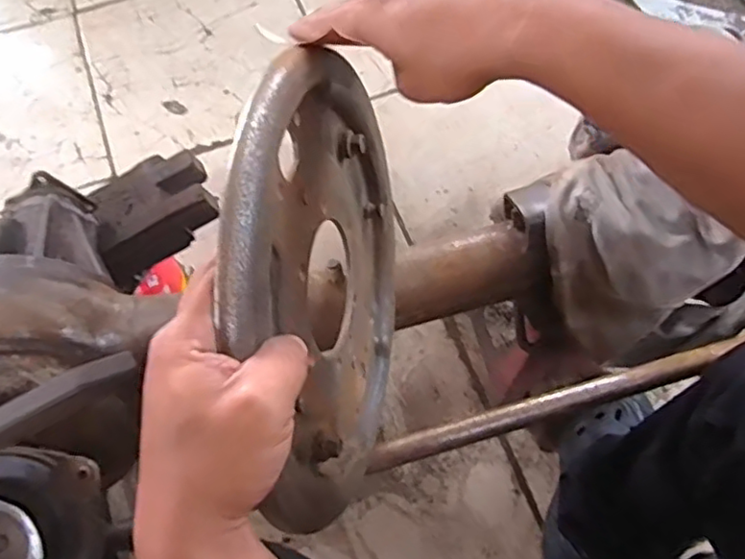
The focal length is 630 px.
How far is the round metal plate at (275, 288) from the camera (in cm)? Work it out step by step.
Edge pixels: (303, 46), (303, 533)
Real span ≈ 32.7 cm
Span in the image = 533 - 46 = 487 px
Depth = focal length × real span / span in the image = 630 × 32.7 / 487 = 42.3 cm
